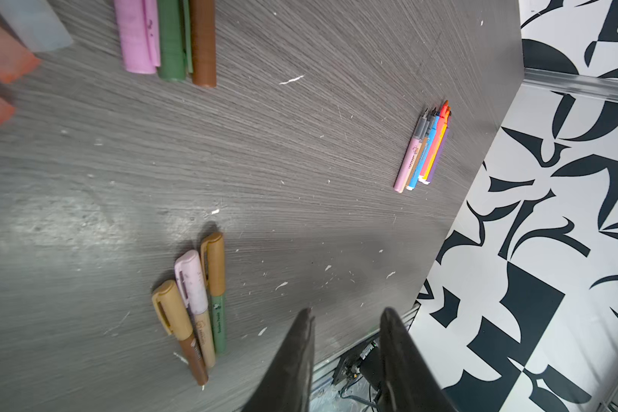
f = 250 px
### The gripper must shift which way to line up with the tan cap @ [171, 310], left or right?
left

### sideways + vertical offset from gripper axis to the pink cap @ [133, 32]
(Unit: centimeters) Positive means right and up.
[-10.4, 9.3]

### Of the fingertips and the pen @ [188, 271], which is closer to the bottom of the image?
the fingertips

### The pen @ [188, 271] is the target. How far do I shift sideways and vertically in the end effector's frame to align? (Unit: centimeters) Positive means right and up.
[-11.8, -5.8]

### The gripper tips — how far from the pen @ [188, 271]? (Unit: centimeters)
15.5

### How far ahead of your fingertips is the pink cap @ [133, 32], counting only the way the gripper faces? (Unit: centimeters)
8.0

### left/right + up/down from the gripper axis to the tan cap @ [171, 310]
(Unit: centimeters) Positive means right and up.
[-13.3, -8.4]

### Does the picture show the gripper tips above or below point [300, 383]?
above

